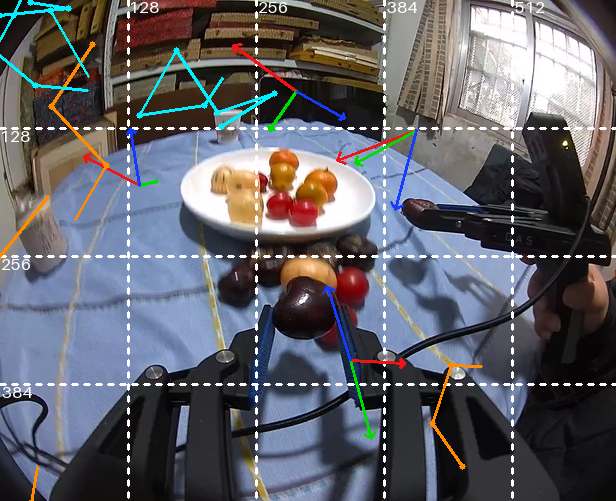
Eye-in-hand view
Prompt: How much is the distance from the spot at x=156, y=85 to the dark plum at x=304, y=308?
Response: About 152.0 cm, straight-line.

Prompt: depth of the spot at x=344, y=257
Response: The camera is 22.5 cm from the spot at x=344, y=257.

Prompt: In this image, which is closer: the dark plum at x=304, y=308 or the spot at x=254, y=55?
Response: The dark plum at x=304, y=308 is the nearer one.

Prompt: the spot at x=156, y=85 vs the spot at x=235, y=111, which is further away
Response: Looks like the spot at x=156, y=85.

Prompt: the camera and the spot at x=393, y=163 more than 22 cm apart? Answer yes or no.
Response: yes

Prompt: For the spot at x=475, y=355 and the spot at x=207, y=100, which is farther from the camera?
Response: The spot at x=207, y=100 sits farther back.

